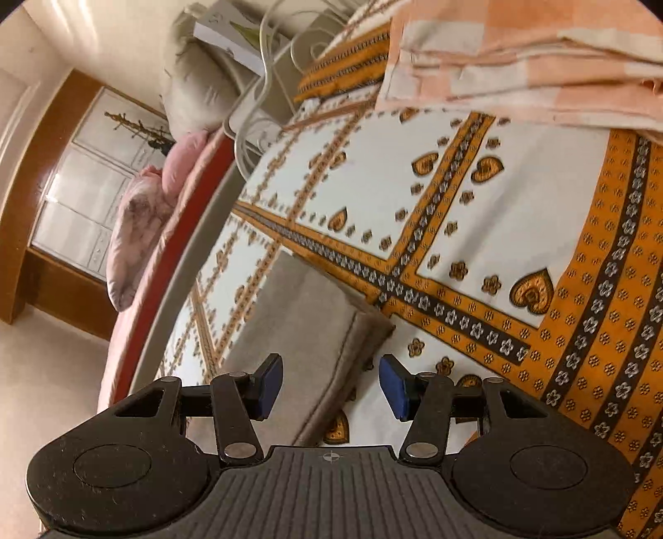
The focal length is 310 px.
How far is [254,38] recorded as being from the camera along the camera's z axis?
0.78 metres

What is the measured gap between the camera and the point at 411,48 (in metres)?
0.23

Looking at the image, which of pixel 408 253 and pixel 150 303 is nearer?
pixel 408 253

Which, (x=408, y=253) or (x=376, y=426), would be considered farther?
(x=408, y=253)

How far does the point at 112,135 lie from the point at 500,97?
4059 mm

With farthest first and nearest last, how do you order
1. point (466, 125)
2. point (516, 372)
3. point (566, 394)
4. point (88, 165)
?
point (88, 165) > point (466, 125) > point (516, 372) > point (566, 394)

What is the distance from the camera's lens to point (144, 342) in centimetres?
114.4

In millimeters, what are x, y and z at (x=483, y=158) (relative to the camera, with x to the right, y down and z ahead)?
(106, -89, 184)

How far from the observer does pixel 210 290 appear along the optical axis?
51.8 cm

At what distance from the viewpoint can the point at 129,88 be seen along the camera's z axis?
2.29 metres

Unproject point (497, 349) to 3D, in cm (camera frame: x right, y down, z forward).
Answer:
(8.3, 3.2, 13.8)

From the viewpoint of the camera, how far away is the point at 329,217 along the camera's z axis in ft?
0.98

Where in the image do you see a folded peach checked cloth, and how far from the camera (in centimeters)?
(530,57), 15.0 centimeters

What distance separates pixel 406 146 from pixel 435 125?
3.5cm

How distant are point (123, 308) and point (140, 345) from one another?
0.745 ft

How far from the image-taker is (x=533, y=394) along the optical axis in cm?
11.4

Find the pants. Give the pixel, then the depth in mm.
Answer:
[306, 324], 231 mm

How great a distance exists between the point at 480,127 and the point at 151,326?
4.339ft

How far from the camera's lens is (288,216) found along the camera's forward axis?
1.229 feet
